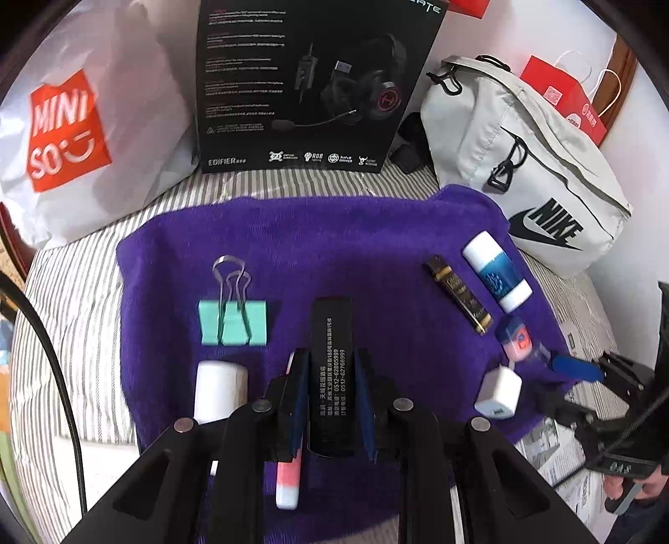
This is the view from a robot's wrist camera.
(1) I want to know how far the purple towel at (356, 251) is from the camera. Report lengths in millimetres. Just the number.
Solution: 204
(2) I want to know how far the spot at pixel (196, 131) is from the camera. Report lengths in millimetres. Just the number.
Solution: 196
(3) I want to know how far the spot at pixel (183, 141) is from the camera. Report lengths in millimetres. Just the number.
Solution: 189
(4) I want to know how far the black printed box at (331, 368) is from the camera. Report lengths in millimetres. Just the number.
Solution: 114
(5) I want to know how far the spot at pixel (230, 157) is from the camera. Report lengths in millimetres. Just the number.
Solution: 223
